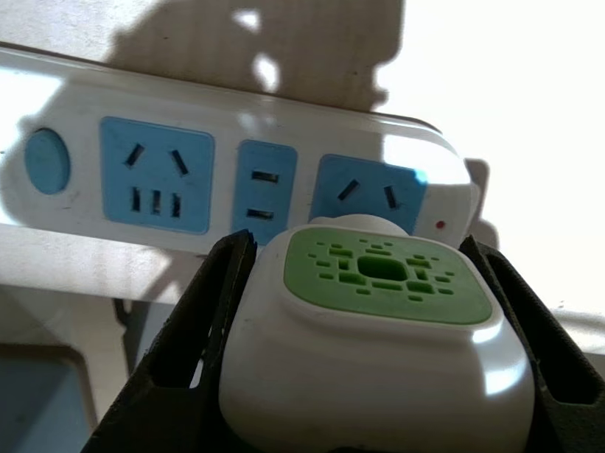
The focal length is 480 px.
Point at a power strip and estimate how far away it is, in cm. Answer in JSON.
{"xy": [173, 176], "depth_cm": 13.3}
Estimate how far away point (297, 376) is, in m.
0.070
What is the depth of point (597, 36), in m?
0.133
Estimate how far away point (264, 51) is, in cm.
13.4
